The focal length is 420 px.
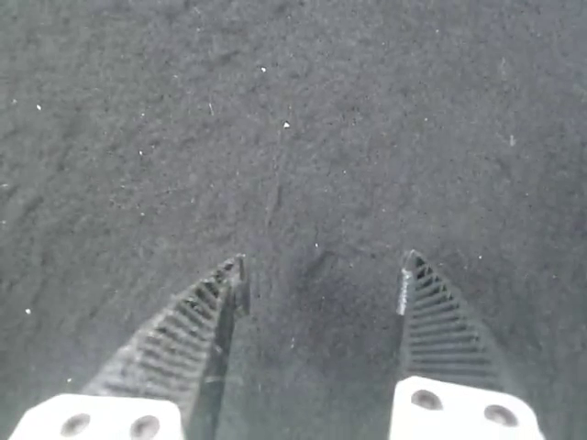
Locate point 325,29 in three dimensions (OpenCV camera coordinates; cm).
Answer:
(1.4, -7.1, 16.1)

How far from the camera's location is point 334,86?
6.24 inches

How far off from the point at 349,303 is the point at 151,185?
0.085m

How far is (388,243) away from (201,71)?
9.6 centimetres

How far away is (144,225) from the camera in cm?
15.4

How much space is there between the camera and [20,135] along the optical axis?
0.515 feet

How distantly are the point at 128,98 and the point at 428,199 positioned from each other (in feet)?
0.389

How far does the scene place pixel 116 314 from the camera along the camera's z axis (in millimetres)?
151

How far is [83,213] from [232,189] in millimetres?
56

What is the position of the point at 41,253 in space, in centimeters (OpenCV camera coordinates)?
(-9.0, 1.4, 15.3)

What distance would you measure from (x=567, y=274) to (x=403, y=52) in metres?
0.101

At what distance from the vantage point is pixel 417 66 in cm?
15.9

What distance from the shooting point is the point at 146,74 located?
6.28 inches

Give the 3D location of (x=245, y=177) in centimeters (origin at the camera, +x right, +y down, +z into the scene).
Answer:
(-1.6, -1.4, 15.5)

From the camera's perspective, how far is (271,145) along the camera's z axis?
0.513 feet

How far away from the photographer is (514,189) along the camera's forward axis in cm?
15.4

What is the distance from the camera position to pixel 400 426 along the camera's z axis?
0.236ft

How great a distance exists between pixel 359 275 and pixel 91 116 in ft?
0.382
